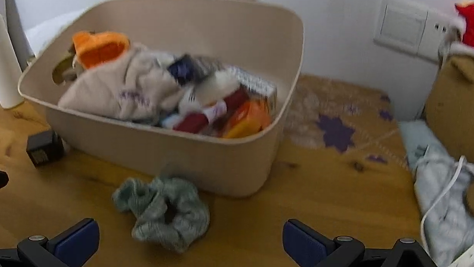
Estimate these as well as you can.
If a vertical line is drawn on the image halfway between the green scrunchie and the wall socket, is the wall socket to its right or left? right
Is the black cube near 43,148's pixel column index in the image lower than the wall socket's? yes
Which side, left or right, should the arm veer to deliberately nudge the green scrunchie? left
